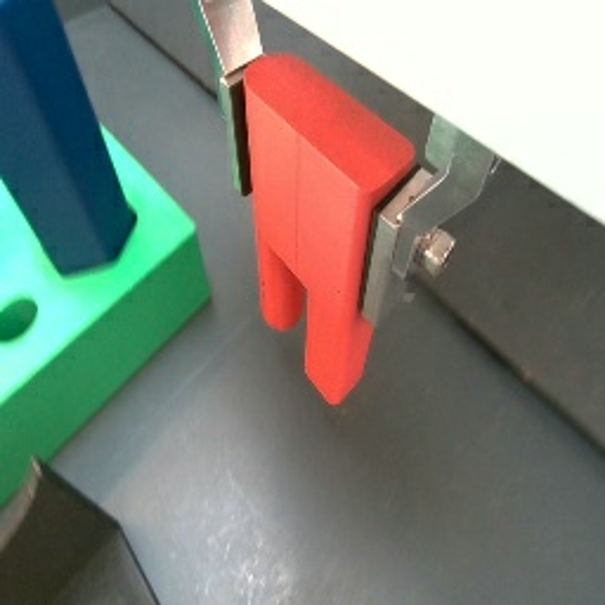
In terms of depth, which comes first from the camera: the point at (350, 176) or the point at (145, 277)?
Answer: the point at (350, 176)
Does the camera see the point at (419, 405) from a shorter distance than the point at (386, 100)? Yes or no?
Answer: yes
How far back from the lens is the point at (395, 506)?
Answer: 19.3 centimeters
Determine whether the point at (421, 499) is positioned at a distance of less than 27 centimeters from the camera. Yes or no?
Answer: yes
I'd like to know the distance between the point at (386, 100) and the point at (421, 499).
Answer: 19.6 centimeters
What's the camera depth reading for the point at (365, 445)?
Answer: 20.7 centimeters
